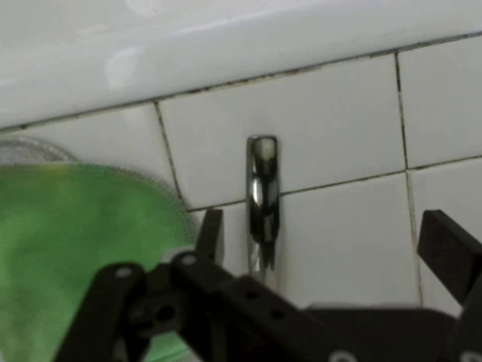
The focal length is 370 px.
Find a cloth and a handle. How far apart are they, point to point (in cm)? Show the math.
Cloth: at (62, 236), depth: about 16.7 cm
Handle: at (263, 188), depth: about 17.5 cm
Offset across the image: about 9.4 cm
Depth offset = 17.5 - 16.7 = 0.8 cm
Straight-line distance = sqrt(offset across the image^2 + depth offset^2) = sqrt(9.4^2 + 0.8^2) = 9.4 cm
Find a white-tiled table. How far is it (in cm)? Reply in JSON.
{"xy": [348, 236], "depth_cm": 18.6}
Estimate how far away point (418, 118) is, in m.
0.172
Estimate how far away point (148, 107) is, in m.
0.169
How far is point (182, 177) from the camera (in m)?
0.177
